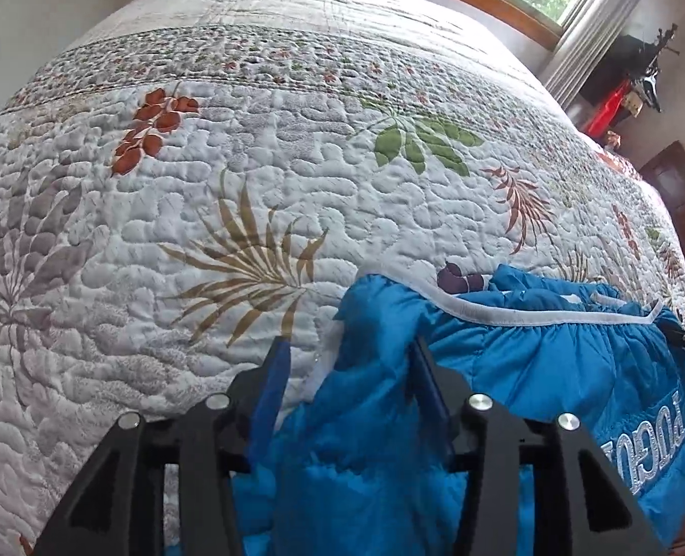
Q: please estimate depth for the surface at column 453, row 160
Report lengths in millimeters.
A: 246
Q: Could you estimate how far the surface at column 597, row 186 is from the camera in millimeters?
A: 342
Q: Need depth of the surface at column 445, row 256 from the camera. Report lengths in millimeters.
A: 197
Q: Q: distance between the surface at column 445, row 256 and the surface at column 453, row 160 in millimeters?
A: 105
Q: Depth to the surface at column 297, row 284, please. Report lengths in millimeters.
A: 165
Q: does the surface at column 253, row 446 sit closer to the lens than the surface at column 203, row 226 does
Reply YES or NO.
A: YES.
